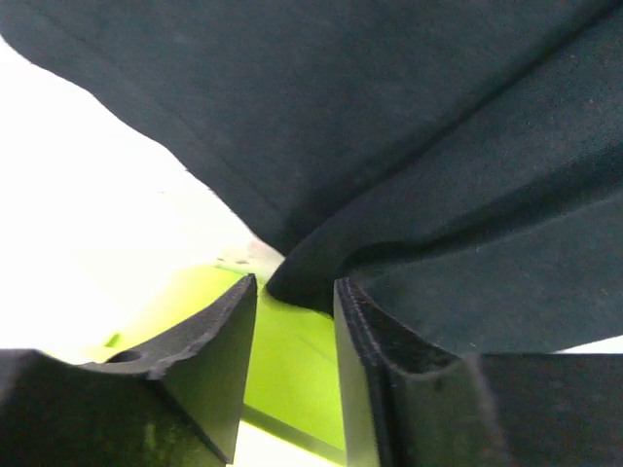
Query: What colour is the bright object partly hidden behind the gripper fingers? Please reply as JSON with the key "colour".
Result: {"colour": "lime green"}
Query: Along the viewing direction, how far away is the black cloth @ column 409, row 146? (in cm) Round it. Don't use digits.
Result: fourteen centimetres
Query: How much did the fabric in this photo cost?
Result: Can't tell from the photo.
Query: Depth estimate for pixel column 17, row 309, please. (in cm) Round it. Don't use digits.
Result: thirty-one centimetres
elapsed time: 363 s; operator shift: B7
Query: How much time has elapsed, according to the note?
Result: The elapsed time is 363 s.
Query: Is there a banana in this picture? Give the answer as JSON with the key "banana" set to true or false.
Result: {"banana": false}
